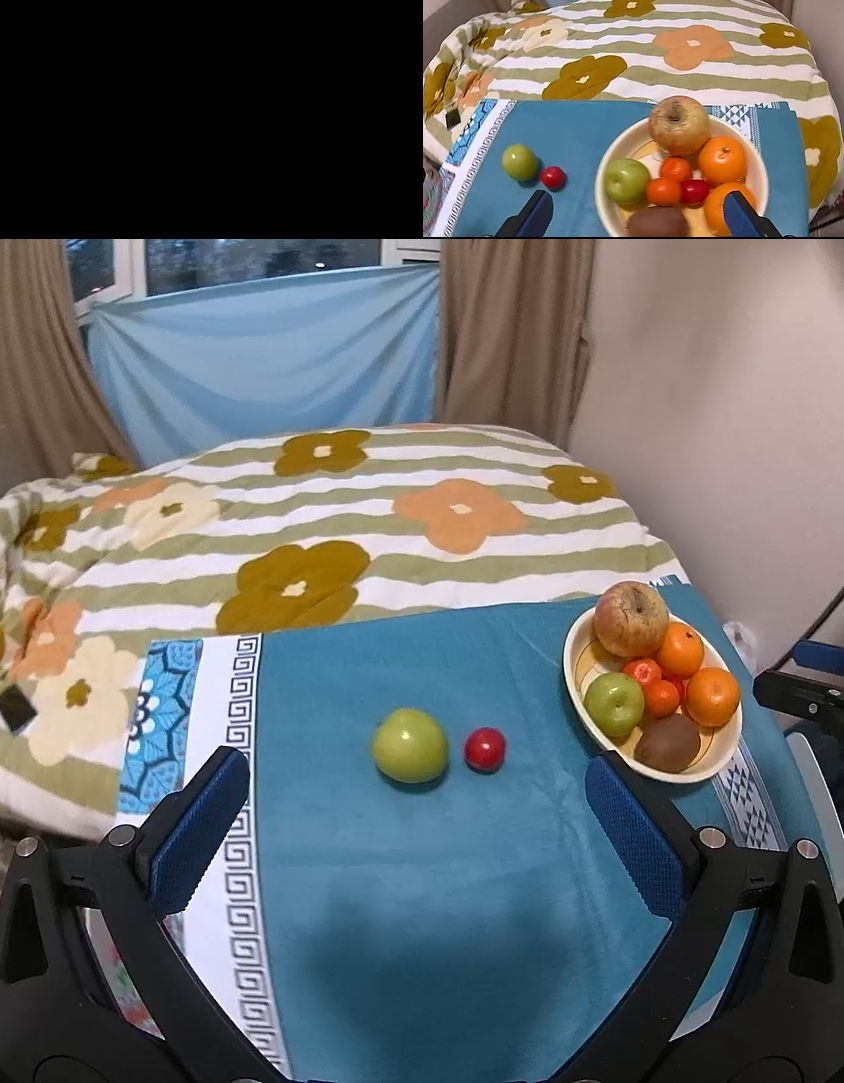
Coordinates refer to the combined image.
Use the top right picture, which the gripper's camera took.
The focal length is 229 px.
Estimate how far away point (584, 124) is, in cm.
36.5
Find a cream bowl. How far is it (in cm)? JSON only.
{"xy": [758, 163], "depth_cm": 24.0}
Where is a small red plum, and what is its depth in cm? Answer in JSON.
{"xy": [553, 177], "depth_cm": 28.7}
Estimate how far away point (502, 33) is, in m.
1.052
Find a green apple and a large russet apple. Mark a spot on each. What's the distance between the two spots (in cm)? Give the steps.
Green apple: pixel (626, 180), depth ≈ 23.6 cm
Large russet apple: pixel (678, 124), depth ≈ 24.2 cm
Offset across the image ≈ 8.2 cm
Depth offset = 24.2 − 23.6 = 0.6 cm
Straight-line distance = √(offset across the image² + depth offset²) = √(8.2² + 0.6²) = 8.2 cm
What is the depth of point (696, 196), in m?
0.237
